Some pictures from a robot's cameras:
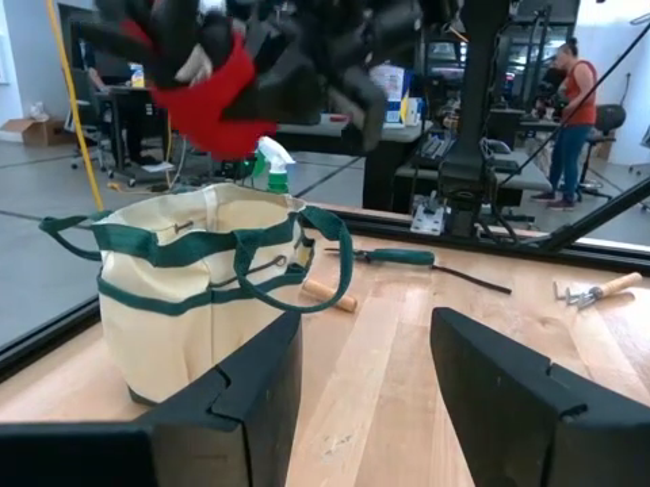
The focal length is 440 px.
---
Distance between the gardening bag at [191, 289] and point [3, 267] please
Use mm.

Approx. 2780 millimeters

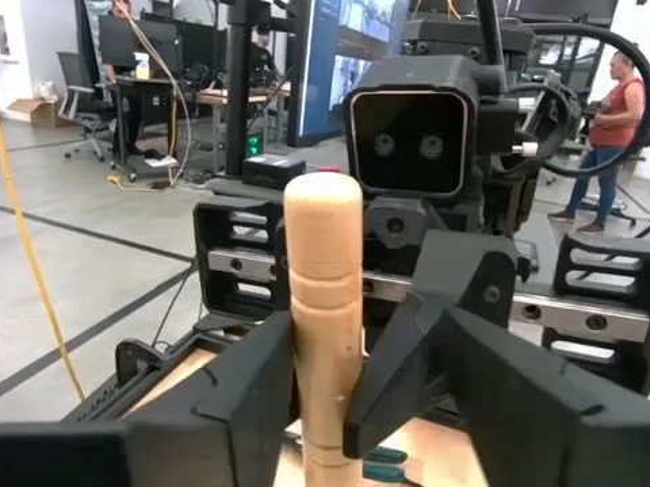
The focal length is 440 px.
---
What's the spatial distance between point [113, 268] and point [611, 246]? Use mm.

Approx. 2781 millimeters

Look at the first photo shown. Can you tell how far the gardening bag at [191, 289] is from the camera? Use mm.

Approx. 315 millimeters

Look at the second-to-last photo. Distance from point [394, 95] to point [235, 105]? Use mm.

Approx. 885 millimeters

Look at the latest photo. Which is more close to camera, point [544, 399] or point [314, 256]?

Point [544, 399]

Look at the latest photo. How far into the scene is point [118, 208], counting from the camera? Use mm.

Approx. 3412 millimeters

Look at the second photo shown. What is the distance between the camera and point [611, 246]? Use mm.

Approx. 151 millimeters

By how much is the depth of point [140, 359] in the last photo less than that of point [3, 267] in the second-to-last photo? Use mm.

1903 millimeters

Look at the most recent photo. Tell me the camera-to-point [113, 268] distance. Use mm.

Approx. 2577 millimeters

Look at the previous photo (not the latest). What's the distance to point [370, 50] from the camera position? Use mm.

Approx. 357 millimeters

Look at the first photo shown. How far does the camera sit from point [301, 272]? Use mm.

Approx. 385 millimeters

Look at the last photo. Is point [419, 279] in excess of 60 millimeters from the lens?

Yes

